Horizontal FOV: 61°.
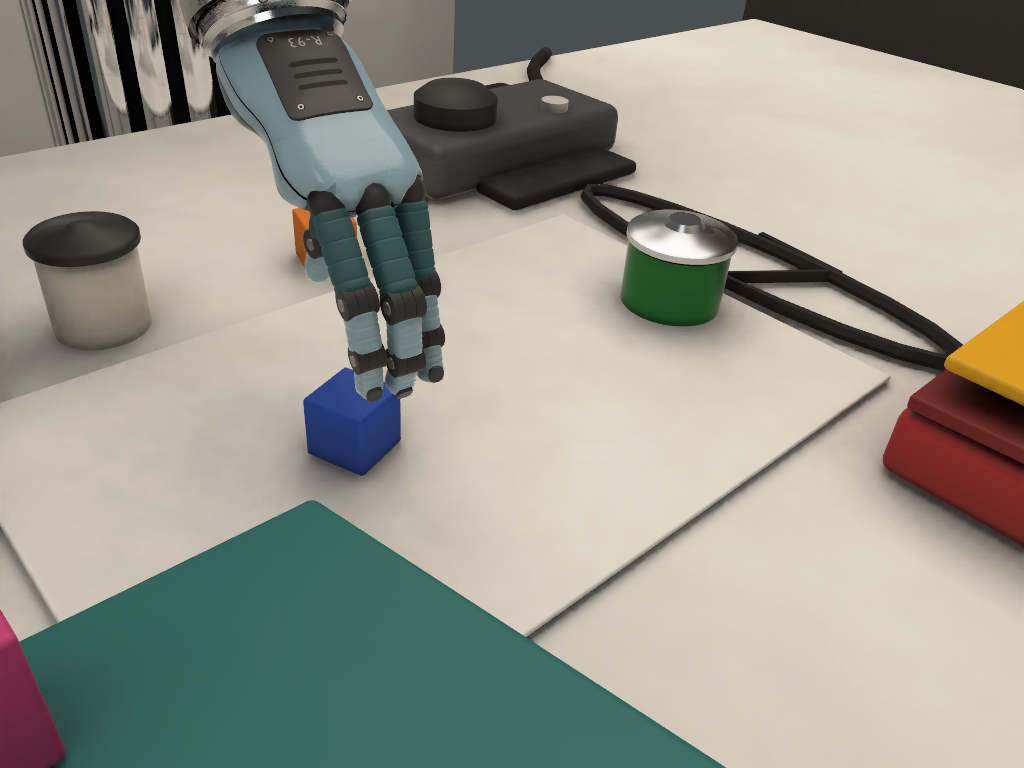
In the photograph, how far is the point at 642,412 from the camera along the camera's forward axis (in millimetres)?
477

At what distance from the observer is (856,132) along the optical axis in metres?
0.915

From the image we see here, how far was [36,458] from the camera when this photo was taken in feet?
1.360

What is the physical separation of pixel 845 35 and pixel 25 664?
1.664 meters

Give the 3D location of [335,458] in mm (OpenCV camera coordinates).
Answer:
(-85, 36, 420)

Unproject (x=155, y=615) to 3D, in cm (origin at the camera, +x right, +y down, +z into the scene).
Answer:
(-9.0, 5.9, 22.1)

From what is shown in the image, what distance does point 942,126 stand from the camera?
0.952m

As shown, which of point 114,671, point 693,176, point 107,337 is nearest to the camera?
point 114,671

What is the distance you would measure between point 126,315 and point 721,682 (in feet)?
1.232

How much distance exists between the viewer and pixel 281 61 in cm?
33.0

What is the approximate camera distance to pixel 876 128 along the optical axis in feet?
3.055

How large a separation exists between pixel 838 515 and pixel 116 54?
79.9 cm

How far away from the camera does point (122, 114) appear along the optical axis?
0.883m

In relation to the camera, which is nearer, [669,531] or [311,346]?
[669,531]

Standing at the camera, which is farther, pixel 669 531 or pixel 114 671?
pixel 669 531

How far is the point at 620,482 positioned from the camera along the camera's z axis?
0.428m

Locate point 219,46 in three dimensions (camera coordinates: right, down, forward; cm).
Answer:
(-11.4, -13.1, 33.9)

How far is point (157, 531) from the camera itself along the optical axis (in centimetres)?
38.1

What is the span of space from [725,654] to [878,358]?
27.3 centimetres

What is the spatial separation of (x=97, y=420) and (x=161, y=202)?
0.281 metres

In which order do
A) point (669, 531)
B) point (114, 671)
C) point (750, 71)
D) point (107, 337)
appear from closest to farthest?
1. point (114, 671)
2. point (669, 531)
3. point (107, 337)
4. point (750, 71)

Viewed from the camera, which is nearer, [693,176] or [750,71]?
[693,176]

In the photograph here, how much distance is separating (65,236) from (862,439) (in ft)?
1.476
